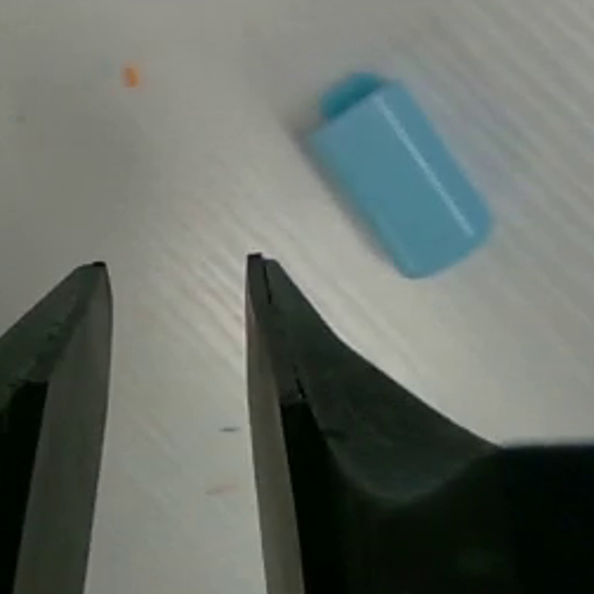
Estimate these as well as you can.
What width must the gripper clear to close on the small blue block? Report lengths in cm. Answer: approximately 2.5 cm
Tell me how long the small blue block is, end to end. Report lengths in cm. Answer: approximately 4.8 cm
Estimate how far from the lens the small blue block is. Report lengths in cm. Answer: approximately 20.8 cm
